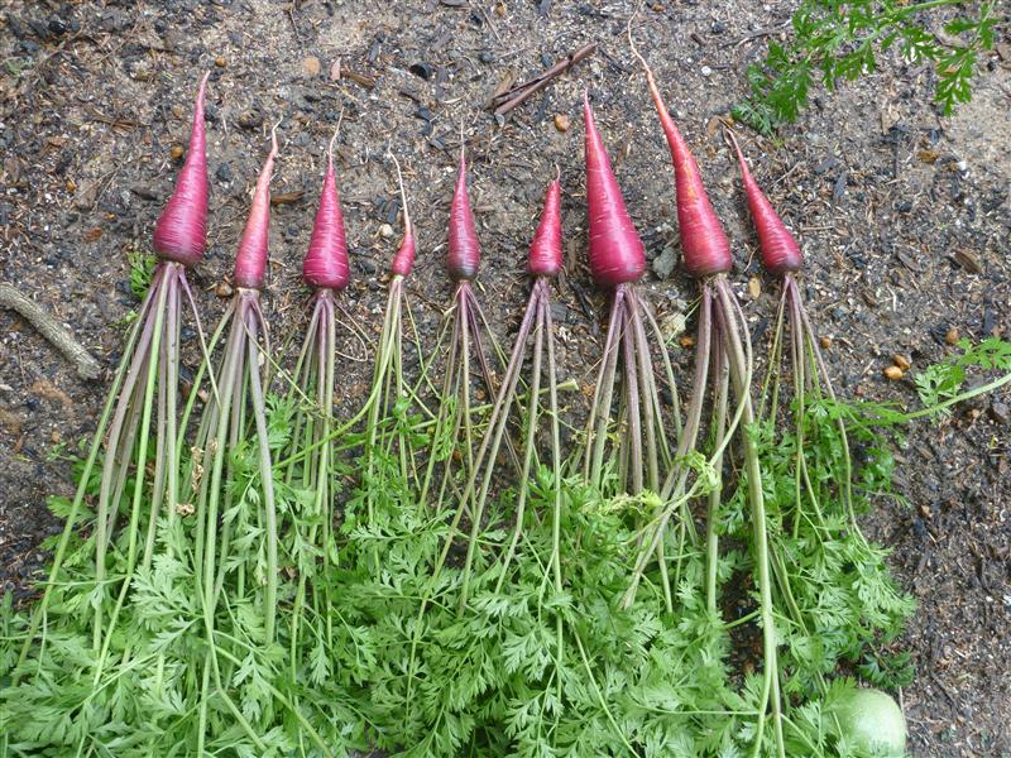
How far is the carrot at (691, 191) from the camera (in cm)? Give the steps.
Edge pixels: (635, 48), (691, 273)
True span ≈ 20.5 cm
Span in the image = √((691 − 635)² + (273 − 48)²) = 232 px
Focal length ≈ 820 px
Distance = focal length × true span ÷ span in the image = 820 × 20.5 ÷ 232 = 72.5 cm
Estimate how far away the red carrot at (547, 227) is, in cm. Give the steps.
Edge pixels: (554, 179), (553, 277)
True span ≈ 8.4 cm
Span in the image = √((554 − 553)² + (277 − 179)²) = 98 px
Distance = focal length × true span ÷ span in the image = 820 × 8.4 ÷ 98 = 70.3 cm
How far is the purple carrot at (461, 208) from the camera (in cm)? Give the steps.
Edge pixels: (463, 152), (463, 280)
True span ≈ 11.1 cm
Span in the image = 280 − 152 = 128 px
Distance = focal length × true span ÷ span in the image = 820 × 11.1 ÷ 128 = 71.1 cm
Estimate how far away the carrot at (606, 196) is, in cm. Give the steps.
Edge pixels: (586, 96), (618, 285)
True span ≈ 16.5 cm
Span in the image = √((618 − 586)² + (285 − 96)²) = 192 px
Distance = focal length × true span ÷ span in the image = 820 × 16.5 ÷ 192 = 70.5 cm
